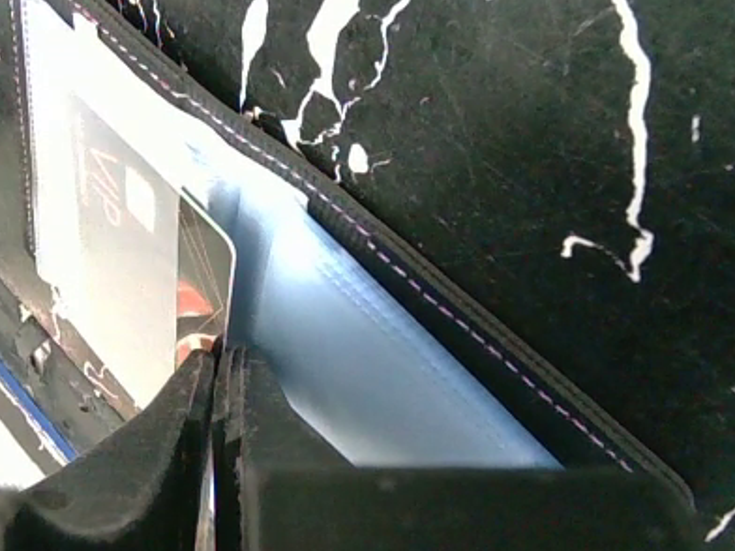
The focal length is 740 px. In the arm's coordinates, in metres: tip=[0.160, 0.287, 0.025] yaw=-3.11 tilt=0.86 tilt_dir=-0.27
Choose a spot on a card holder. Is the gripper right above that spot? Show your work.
Card holder: at (561, 418)
Spot straight below the gripper: (262, 334)
Error right in the picture ≈ 0.063 m
Error up in the picture ≈ 0.027 m, ignoring height (the point only appears below the landing spot because of the viewpoint)
Picture right, in the arm's axes = (cos(yaw), sin(yaw)) = (cos(-3.11), sin(-3.11)) = (-1.000, -0.032)
Picture up, in the arm's axes = (-sin(yaw), cos(yaw)) = (0.032, -1.000)
Move = error right × picture right + error up × picture up = 0.063 × (-1.000, -0.032) + 0.027 × (0.032, -1.000) = (-0.062, -0.029) m
Goal = tip + move = (0.160, 0.287) + (-0.062, -0.029) = (0.098, 0.258) m
Distance to move = √((-0.062)² + (-0.029)²) = 0.068 m
Lined up (within 0.02 m)? 0.068 ≥ 0.02, so no
